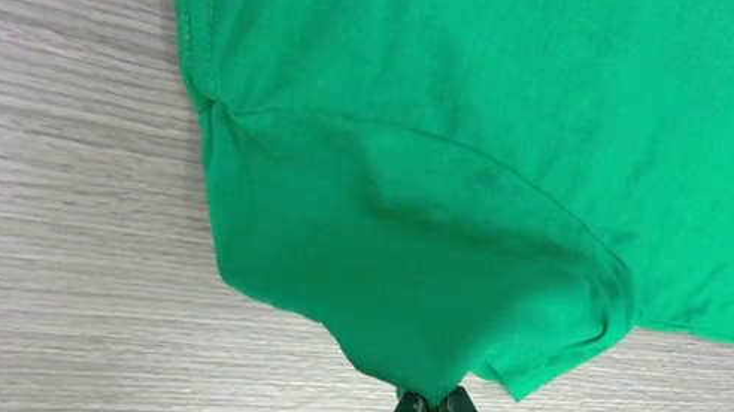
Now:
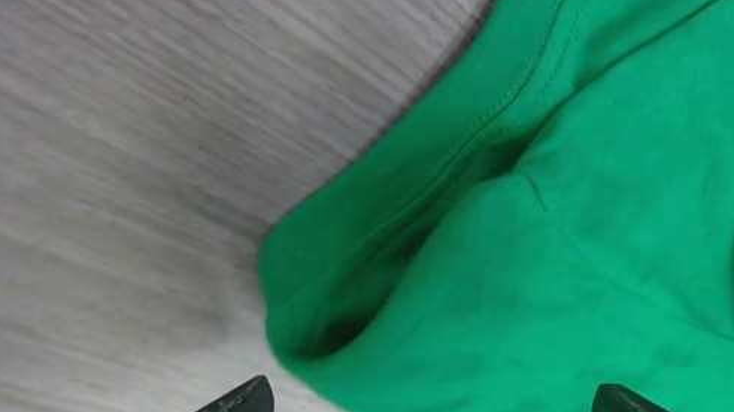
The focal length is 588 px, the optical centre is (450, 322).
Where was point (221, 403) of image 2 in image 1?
on the gripper
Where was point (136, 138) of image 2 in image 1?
out of view
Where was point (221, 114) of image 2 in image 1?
out of view
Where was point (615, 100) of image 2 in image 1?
out of view
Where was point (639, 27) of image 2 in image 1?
out of view
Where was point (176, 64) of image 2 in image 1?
out of view
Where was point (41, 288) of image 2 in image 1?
out of view
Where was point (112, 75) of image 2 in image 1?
out of view
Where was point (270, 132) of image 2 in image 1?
out of view
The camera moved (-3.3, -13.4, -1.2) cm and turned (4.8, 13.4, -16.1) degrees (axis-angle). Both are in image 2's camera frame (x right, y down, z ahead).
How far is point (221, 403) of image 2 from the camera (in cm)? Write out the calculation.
In image 1: it moves with the camera, so can't triangulate
Depth by eye: about 12.4 cm
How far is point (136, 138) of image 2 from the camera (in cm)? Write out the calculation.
In image 1: out of view, so can't triangulate
Depth by eye: about 13.5 cm
